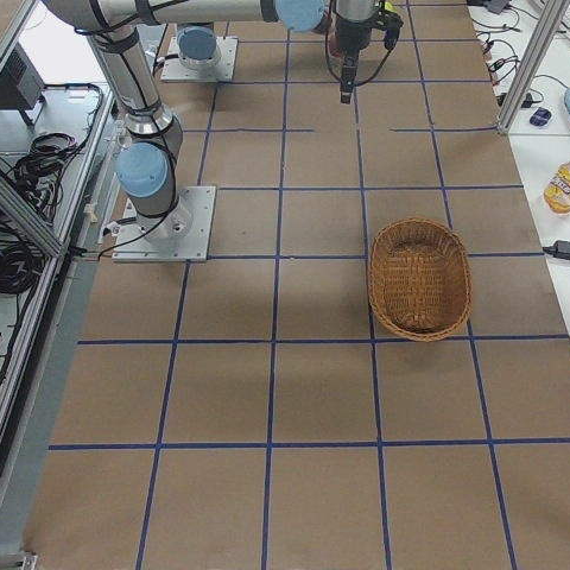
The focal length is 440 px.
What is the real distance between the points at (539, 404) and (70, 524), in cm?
101.5
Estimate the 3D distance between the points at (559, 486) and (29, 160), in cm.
256.6
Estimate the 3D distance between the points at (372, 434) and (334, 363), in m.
0.178
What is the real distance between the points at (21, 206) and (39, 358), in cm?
64.6
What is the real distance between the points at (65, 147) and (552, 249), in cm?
232.8
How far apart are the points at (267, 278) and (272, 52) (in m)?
0.966
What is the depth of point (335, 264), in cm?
117.2
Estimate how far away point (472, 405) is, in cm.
98.2
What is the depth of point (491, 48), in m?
1.728
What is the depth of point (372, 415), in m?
0.975
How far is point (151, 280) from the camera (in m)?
1.148
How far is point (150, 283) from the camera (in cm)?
114.6
